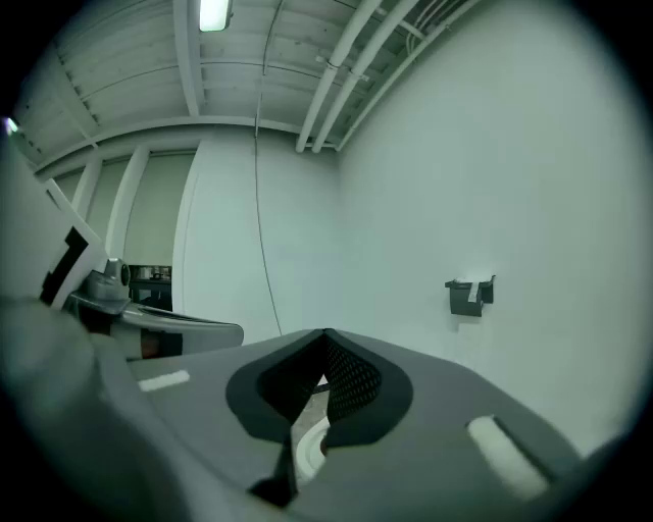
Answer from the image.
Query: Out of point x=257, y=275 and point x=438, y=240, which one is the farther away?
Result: The more distant is point x=257, y=275.
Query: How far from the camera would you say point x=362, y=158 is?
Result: Around 46.3 inches.
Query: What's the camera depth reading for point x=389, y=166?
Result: About 36.2 inches from the camera.
